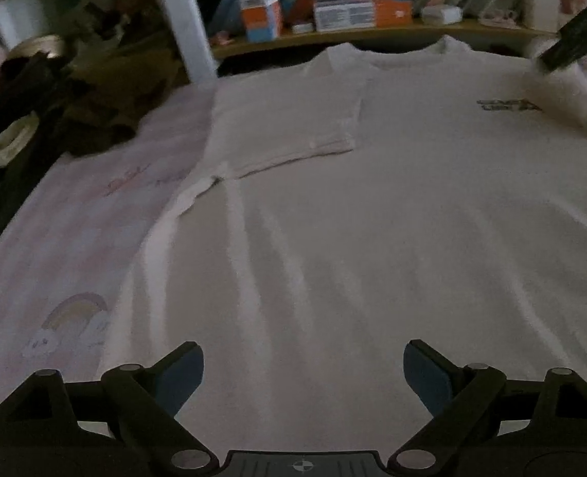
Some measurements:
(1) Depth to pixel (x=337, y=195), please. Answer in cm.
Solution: Roughly 28.6 centimeters.
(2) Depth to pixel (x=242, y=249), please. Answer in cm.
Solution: Roughly 26.0 centimeters.
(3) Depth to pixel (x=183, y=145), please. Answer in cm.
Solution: Roughly 40.0 centimeters.
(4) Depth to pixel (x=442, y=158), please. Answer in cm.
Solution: Roughly 29.8 centimeters.
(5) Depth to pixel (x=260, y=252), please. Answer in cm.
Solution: Roughly 25.5 centimeters.
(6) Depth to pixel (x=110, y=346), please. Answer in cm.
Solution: Roughly 21.4 centimeters.
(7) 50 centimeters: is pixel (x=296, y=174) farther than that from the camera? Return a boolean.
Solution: False
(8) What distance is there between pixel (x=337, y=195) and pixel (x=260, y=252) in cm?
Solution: Roughly 7.6 centimeters.
